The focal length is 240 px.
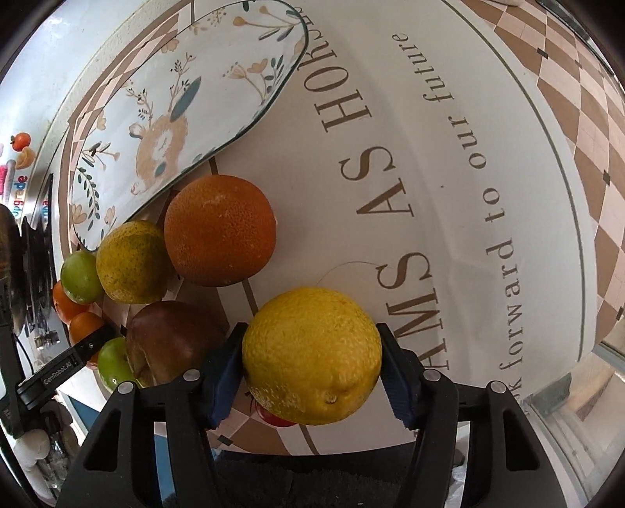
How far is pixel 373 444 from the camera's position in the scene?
13.3cm

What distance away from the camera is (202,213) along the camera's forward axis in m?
0.09

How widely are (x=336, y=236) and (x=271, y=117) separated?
8.5 cm

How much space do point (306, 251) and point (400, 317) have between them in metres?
0.06

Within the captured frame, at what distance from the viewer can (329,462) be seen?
5.55 inches

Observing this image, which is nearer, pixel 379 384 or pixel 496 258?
pixel 496 258

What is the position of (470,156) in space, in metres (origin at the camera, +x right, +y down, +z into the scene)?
(0.088, -0.060, 0.102)

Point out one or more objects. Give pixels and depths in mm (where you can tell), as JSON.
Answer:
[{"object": "yellow lemon", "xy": [311, 356], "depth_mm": 79}, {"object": "leaf-shaped decorated plate", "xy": [188, 97], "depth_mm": 133}, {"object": "yellow-green citrus", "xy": [133, 261], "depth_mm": 111}, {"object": "small red fruit", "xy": [275, 418]}, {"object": "dark orange", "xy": [220, 230], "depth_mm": 89}, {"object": "brown fruit", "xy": [172, 338], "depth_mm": 106}]

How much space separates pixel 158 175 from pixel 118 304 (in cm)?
13.9

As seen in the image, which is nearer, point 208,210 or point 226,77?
point 208,210

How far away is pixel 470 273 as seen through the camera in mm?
110

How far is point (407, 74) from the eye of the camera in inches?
4.08

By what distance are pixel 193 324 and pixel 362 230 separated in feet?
0.34

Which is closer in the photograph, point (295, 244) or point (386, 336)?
point (386, 336)

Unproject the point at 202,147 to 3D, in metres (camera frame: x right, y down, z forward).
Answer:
(-0.068, -0.074, 0.127)

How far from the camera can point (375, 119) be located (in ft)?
0.37

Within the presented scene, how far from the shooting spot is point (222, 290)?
0.481ft

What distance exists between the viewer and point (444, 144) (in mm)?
105
